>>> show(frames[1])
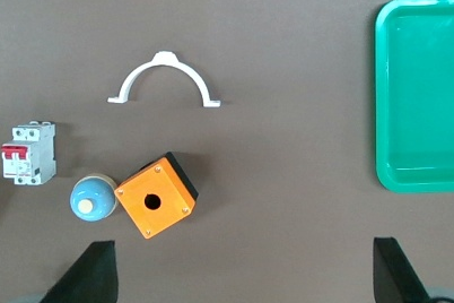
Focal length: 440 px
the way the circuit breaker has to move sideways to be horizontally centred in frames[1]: right.
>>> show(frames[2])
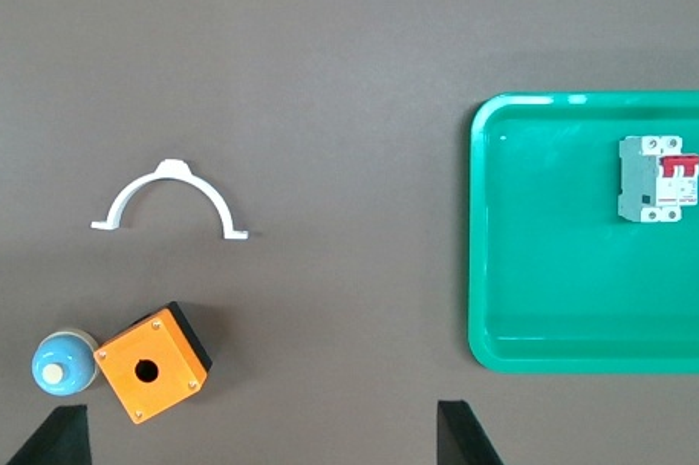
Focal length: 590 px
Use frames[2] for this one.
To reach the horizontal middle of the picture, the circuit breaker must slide left.
